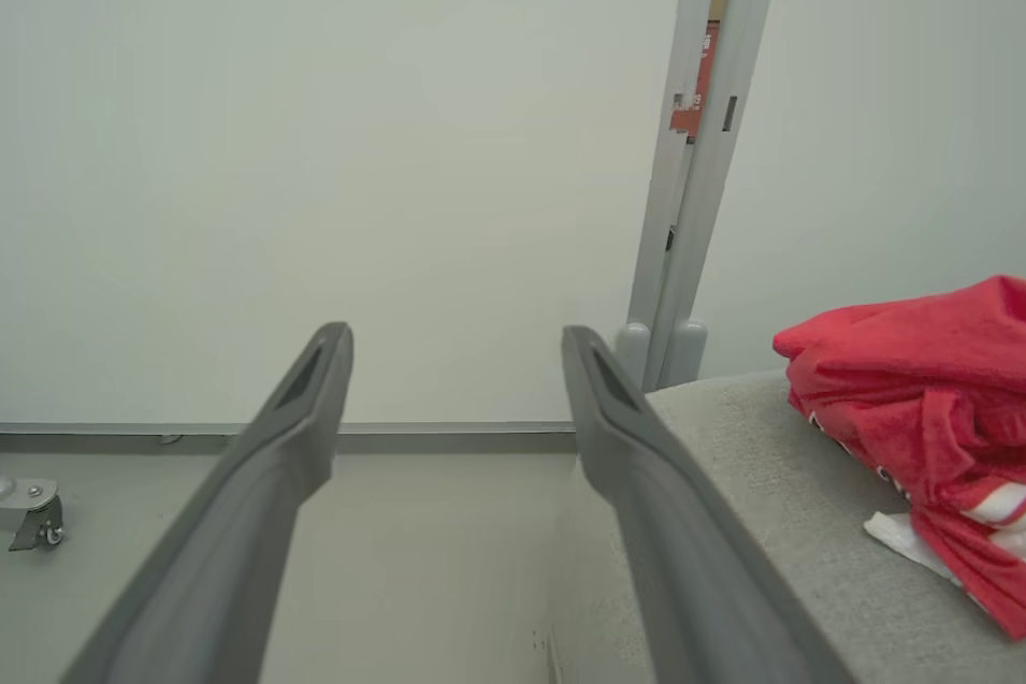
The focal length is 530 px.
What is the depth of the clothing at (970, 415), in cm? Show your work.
Real size ≈ 14.2 cm
Edges: (946, 295), (1016, 637)
Size in pixels = √((1016 − 946)² + (637 − 295)²) = 349 px
Distance from the camera = focal length × real size ÷ size in pixels = 530 × 14.2 ÷ 349 = 21.6 cm
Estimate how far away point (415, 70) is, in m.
0.53
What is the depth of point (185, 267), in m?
0.63
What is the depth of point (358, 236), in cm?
60.8
